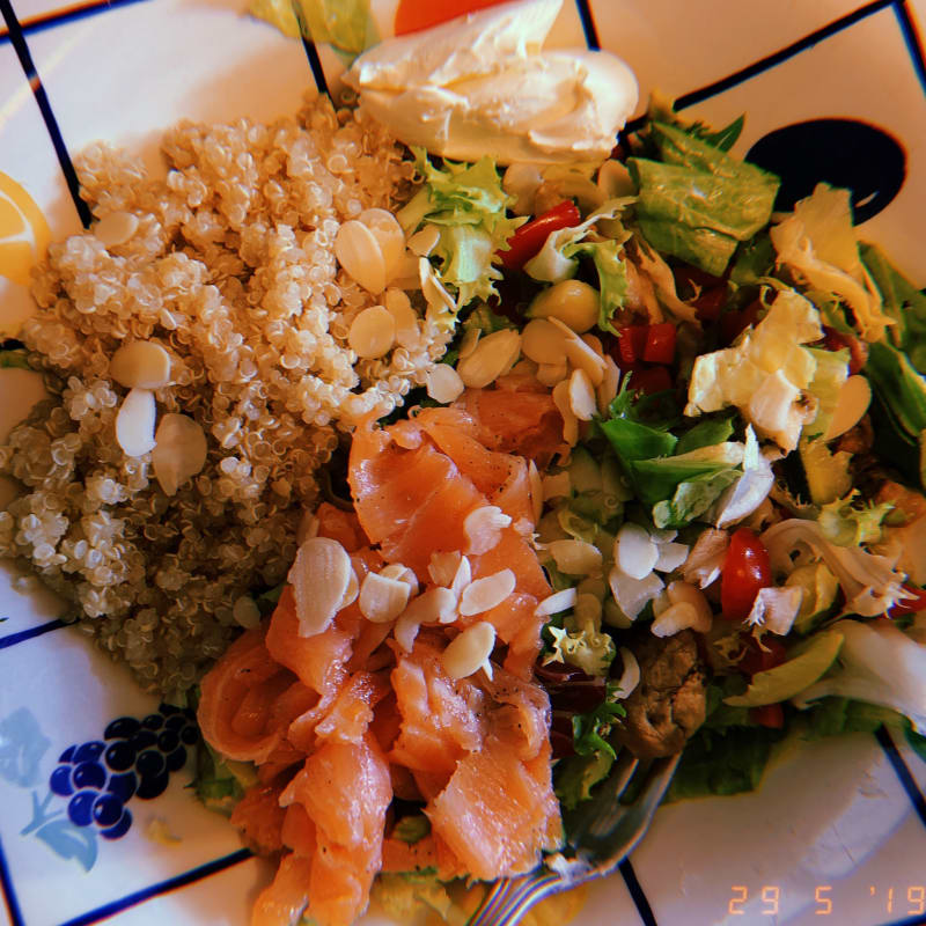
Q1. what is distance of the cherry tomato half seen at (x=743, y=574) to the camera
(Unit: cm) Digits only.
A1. 27

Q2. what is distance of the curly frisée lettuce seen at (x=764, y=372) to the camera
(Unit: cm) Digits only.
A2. 27

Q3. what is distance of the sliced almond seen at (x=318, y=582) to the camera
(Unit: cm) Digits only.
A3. 26

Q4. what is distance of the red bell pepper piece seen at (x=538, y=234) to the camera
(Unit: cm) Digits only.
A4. 28

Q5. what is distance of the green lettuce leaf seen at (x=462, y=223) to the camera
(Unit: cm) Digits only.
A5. 27

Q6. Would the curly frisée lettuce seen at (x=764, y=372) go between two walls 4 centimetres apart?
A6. yes

